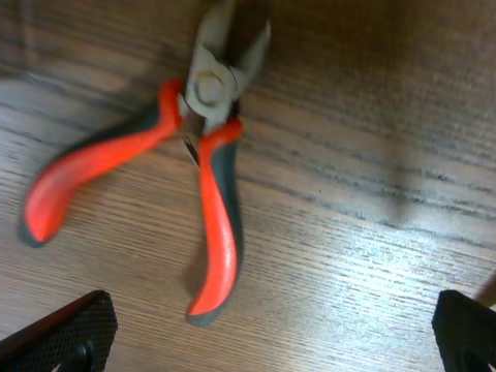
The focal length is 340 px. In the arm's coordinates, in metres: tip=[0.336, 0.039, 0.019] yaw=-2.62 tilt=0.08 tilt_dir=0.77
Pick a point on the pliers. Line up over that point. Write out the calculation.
Pliers: at (218, 81)
Spot straight below the gripper: (276, 245)
Error right in the image ≈ -0.015 m
Error up in the image ≈ 0.058 m
Image right, in the arm's axes = (cos(yaw), sin(yaw)) = (cos(-2.62), sin(-2.62)) = (-0.867, -0.498)
Image up, in the arm's axes = (-sin(yaw), cos(yaw)) = (0.498, -0.867)
Move = error right × image right + error up × image up = -0.015 × (-0.867, -0.498) + 0.058 × (0.498, -0.867) = (0.042, -0.043) m
New position = tip + move = (0.336, 0.039) + (0.042, -0.043) = (0.378, -0.004) m
Distance to move = √(0.042² + (-0.043)²) = 0.060 m
Lined up to begin with (within 0.02 m)? 0.060 ≥ 0.02, so no
